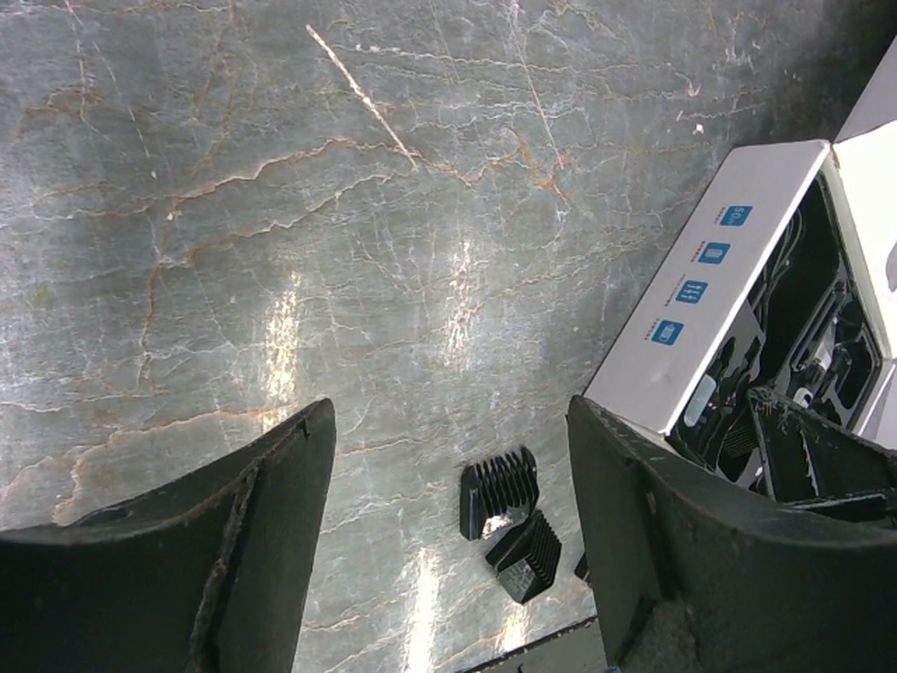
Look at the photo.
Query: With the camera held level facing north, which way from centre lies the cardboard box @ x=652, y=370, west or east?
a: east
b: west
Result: a
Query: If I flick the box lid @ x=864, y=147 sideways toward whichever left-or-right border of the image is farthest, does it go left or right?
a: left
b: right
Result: a
